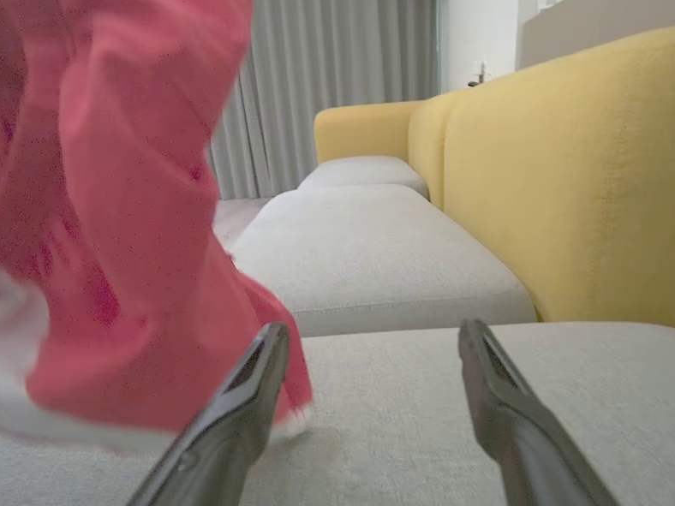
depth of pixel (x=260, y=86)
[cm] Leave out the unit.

354.2

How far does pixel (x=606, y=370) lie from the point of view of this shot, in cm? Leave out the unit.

33.2

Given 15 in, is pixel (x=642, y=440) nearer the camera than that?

yes

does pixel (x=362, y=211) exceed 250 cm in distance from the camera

no

